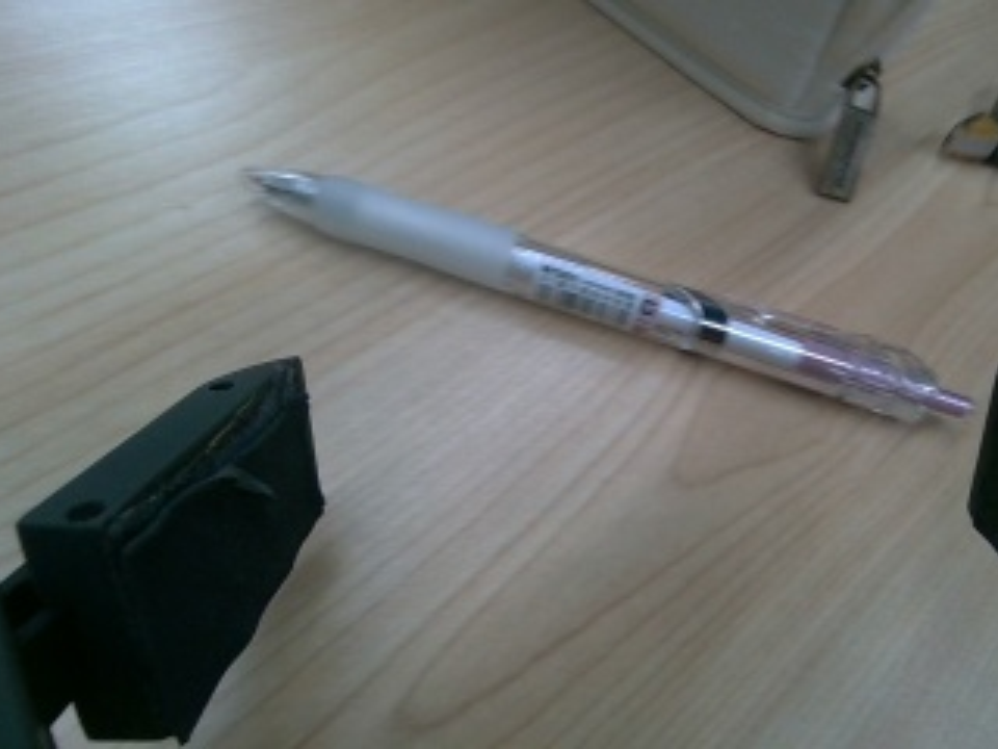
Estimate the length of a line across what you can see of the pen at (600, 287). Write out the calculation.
Actual size: about 15.0 cm
Edge pixels: (247, 174), (971, 407)
Apparent size = sqrt((971 - 247)^2 + (407 - 174)^2) = 761 px
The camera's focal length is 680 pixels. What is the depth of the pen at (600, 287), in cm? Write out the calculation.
Depth = focal length * actual size / apparent size = 680 * 15.0 / 761 = 13.4 cm
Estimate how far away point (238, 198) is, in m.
0.13
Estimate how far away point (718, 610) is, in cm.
11.2
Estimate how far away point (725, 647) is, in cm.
10.9
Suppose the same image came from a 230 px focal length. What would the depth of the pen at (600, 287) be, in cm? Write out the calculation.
Depth = focal length * actual size / apparent size = 230 * 15.0 / 761 = 4.5 cm
